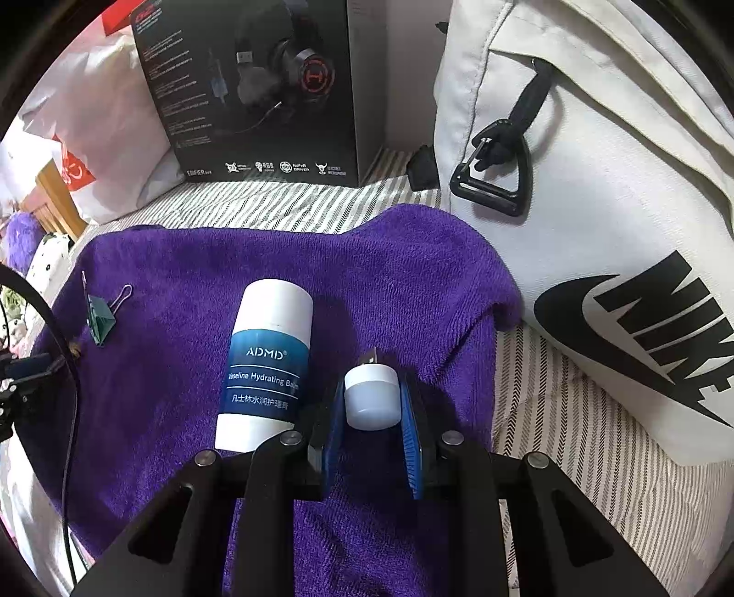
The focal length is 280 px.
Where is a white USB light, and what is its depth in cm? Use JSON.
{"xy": [370, 397], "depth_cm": 10.5}
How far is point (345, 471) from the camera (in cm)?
10.6
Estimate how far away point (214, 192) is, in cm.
23.4
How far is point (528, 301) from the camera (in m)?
0.119
